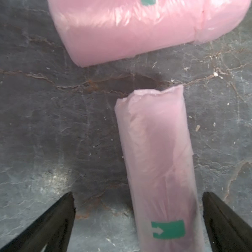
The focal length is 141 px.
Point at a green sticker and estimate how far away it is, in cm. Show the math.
Location: (167, 230)
Edges: (152, 231), (185, 229)
Apparent size = √((185 - 152)² + (231 - 229)²) = 33 px
True size ≈ 2.0 cm
Depth = focal length × true size / apparent size = 141 × 2.0 / 33 = 8.5 cm
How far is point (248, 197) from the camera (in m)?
0.148
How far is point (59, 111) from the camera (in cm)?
11.1
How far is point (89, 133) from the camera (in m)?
0.116
